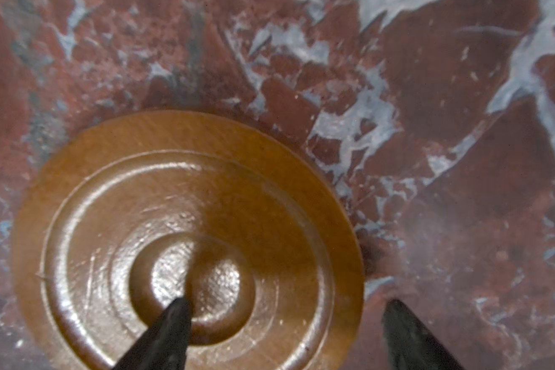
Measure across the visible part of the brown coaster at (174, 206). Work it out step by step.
Physical size ~ 10.6 cm
Edge pixels: (12, 241), (361, 268)
Size in the image = sqrt((361 - 12)**2 + (268 - 241)**2) = 350 px
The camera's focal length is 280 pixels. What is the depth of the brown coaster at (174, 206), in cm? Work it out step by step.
Distance from the camera = focal length * physical size / size in the image = 280 * 10.6 / 350 = 8.5 cm
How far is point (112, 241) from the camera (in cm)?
8.8
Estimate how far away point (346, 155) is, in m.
0.09
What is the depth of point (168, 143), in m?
0.08
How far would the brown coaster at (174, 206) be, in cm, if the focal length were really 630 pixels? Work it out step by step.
Distance from the camera = focal length * physical size / size in the image = 630 * 10.6 / 350 = 19.1 cm
